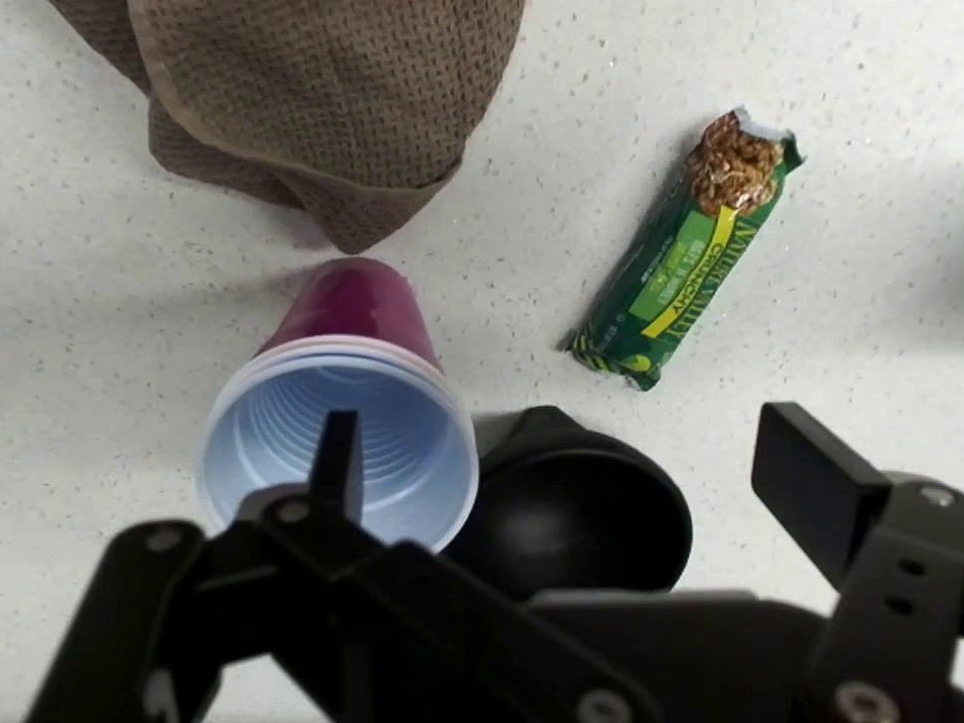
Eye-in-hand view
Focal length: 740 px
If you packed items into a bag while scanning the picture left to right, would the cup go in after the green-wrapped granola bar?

no

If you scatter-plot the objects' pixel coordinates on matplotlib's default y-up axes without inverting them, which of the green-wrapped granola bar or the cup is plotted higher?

the cup

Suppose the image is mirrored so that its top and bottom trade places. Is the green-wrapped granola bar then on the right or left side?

right

